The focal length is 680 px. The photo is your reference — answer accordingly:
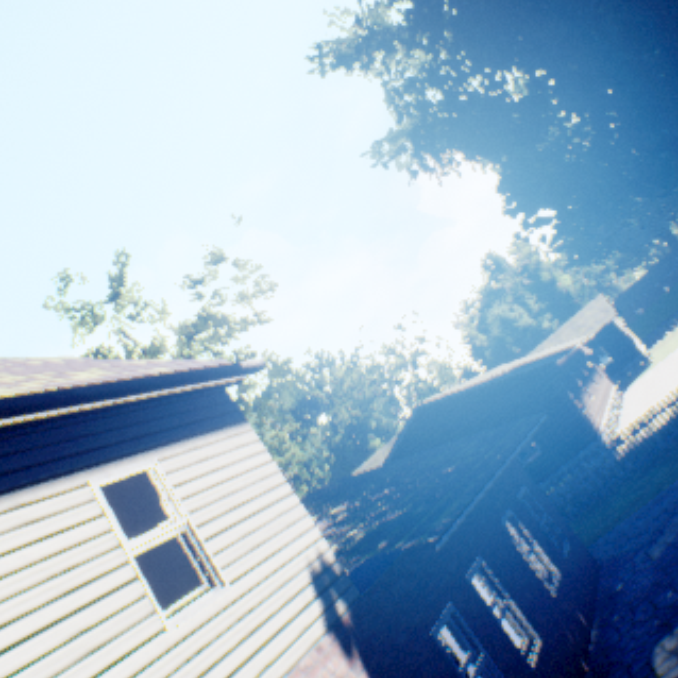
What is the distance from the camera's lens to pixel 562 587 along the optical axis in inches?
586

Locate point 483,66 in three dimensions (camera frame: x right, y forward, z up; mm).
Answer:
(6835, 29853, 12813)

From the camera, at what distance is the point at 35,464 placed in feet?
22.3

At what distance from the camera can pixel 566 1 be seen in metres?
25.6

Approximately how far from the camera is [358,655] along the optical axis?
28.3 feet

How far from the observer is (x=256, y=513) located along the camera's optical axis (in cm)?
884

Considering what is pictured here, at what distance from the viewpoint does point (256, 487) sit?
9164 millimetres

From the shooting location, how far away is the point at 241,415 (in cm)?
996

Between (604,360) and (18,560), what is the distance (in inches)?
2549

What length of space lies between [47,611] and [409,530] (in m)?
5.13

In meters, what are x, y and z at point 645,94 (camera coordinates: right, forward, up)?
(13.43, 27.75, 10.70)

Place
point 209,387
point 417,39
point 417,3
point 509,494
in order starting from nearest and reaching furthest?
point 209,387
point 509,494
point 417,3
point 417,39

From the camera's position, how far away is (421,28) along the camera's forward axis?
30.5 metres

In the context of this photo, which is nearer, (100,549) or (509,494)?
(100,549)

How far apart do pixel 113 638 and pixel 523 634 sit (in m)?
8.32

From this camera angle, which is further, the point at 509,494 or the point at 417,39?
the point at 417,39

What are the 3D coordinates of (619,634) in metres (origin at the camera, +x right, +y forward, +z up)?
(5.07, 13.30, -5.09)

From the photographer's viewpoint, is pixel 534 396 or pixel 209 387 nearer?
pixel 209 387

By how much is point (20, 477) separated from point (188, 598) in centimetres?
440

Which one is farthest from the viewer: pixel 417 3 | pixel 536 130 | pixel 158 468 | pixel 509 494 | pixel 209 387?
pixel 536 130

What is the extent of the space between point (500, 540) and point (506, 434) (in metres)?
3.11

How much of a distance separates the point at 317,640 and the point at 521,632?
565 cm

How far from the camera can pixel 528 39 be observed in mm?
29376
